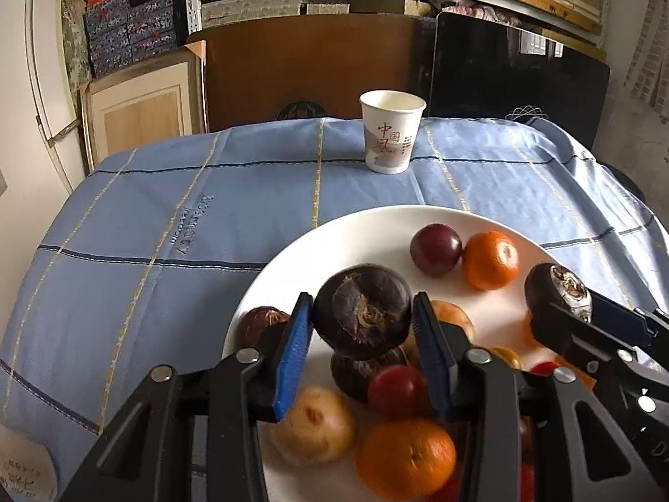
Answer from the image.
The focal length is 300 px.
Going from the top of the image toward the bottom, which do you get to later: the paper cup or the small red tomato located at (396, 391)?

the small red tomato

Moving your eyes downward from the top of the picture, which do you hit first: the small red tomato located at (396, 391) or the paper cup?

the paper cup

